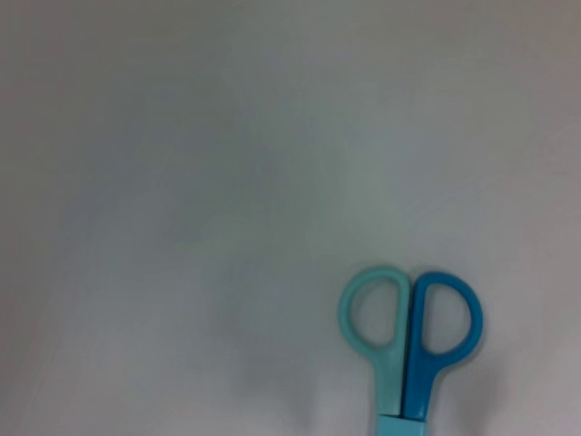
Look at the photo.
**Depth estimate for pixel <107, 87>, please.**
22.5 centimetres, roughly.

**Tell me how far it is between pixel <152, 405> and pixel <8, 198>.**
About 10.3 centimetres apart.

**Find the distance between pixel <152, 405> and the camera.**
I'd estimate 21.8 centimetres.

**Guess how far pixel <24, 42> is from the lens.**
About 23.0 centimetres.

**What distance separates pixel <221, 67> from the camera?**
The camera is 22.1 centimetres from pixel <221, 67>.

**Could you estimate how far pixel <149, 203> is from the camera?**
Looks like 22.2 centimetres.

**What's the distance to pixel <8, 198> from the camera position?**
Its depth is about 22.8 centimetres.

